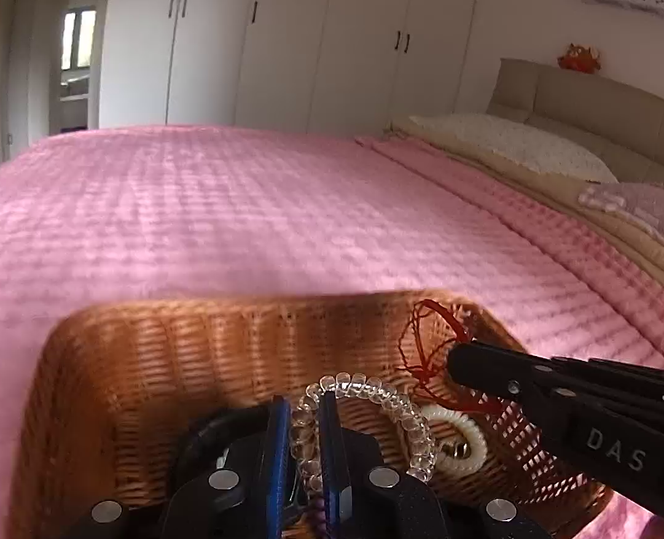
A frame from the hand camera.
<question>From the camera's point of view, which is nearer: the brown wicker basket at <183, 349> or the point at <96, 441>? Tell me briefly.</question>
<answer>The point at <96, 441> is nearer.</answer>
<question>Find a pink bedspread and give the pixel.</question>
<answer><183, 226></answer>
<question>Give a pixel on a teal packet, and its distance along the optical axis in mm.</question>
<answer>I can't tell, because I don't see any teal packet.</answer>
